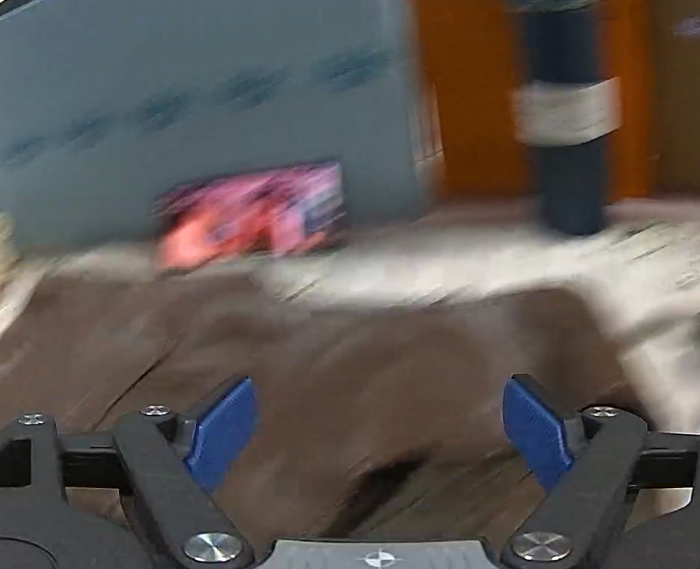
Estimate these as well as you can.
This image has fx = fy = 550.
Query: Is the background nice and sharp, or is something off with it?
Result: Blurry, as if from motion
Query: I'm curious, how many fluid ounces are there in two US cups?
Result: 16 fluid ounces
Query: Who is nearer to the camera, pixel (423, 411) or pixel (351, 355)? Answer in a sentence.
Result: It looks like pixel (423, 411) is nearer.
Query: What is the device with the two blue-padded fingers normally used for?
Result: It is used for grasping and holding objects.
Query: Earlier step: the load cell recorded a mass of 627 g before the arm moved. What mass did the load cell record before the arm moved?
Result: 627 g
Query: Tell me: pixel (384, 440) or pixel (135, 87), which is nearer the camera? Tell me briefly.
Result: Pixel (384, 440), I think.
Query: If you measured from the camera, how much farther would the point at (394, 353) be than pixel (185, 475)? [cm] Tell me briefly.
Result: 21.0 cm.
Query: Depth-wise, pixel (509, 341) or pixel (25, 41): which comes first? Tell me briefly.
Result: Going with pixel (509, 341).
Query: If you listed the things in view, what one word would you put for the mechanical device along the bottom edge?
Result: Gripper
